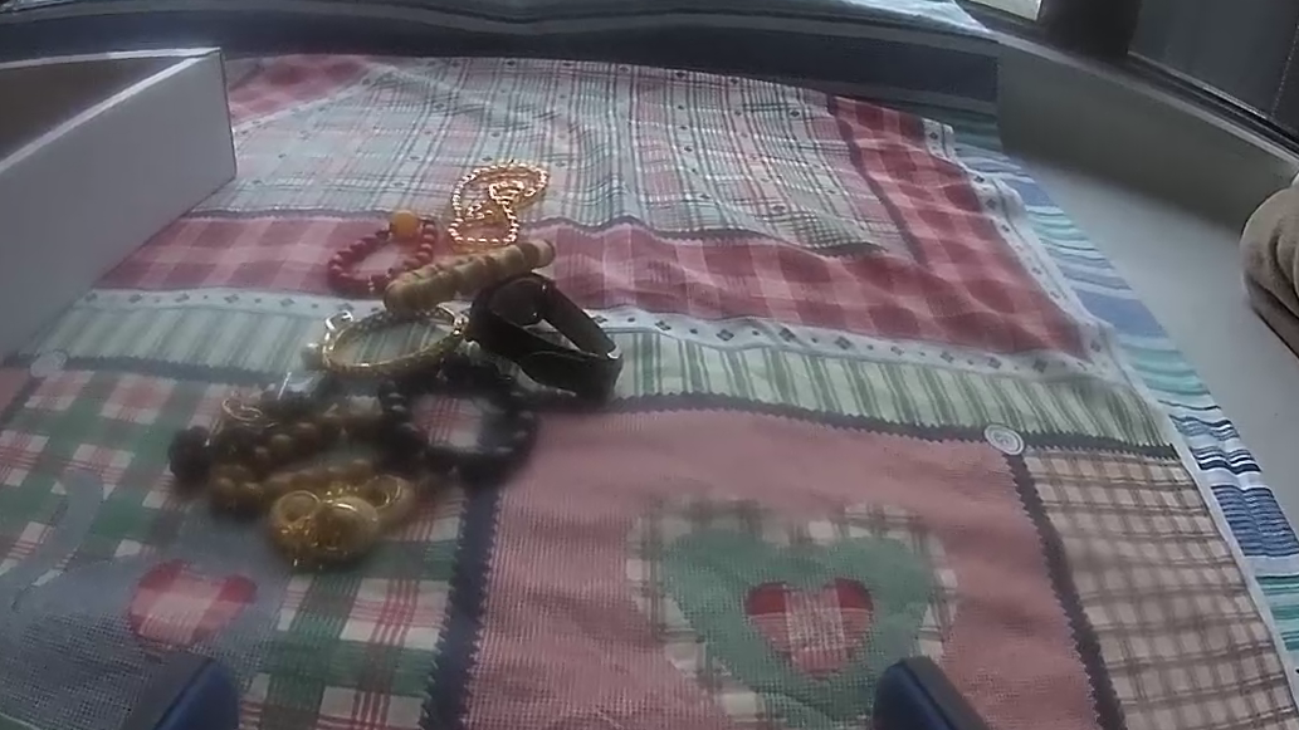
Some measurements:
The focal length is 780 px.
The estimated length of the dark watch near (576, 358) is 71 mm.
Along the camera's viewing axis, the dark watch near (576, 358) is 329 mm out.
